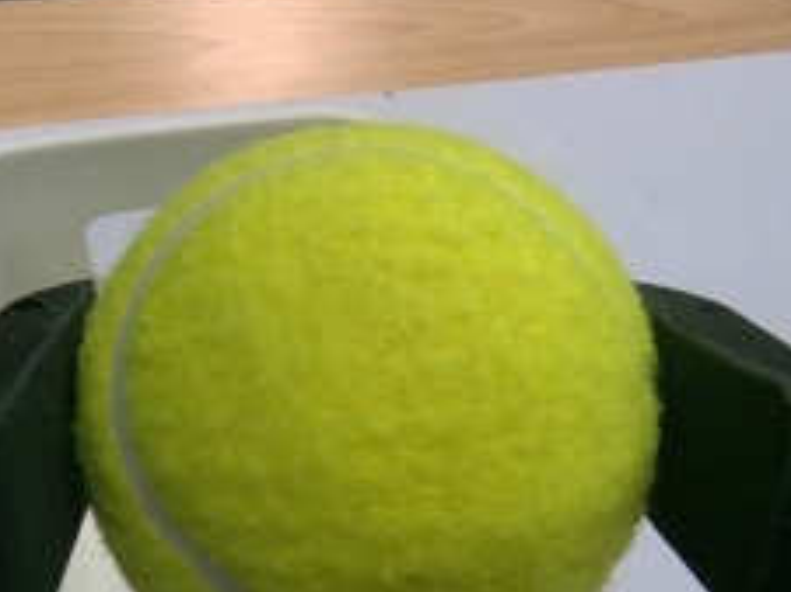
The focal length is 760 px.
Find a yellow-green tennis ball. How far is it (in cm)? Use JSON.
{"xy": [365, 422], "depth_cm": 7.6}
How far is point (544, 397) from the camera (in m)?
0.080
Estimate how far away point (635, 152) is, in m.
0.298
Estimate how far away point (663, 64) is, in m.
0.325
